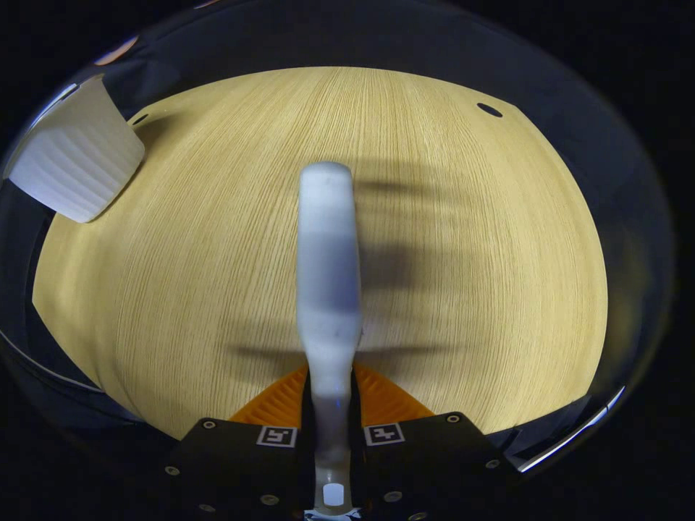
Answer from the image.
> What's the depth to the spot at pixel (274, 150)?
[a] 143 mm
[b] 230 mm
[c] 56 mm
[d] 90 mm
[b] 230 mm
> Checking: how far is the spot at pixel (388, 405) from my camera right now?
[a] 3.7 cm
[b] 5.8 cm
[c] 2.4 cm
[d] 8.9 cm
[d] 8.9 cm
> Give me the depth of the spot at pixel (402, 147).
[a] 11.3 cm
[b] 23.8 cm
[b] 23.8 cm
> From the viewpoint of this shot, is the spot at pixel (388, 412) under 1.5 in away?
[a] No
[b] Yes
[a] No
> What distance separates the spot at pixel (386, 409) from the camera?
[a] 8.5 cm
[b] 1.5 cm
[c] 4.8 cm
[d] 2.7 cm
[a] 8.5 cm
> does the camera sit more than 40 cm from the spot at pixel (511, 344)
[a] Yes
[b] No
[b] No
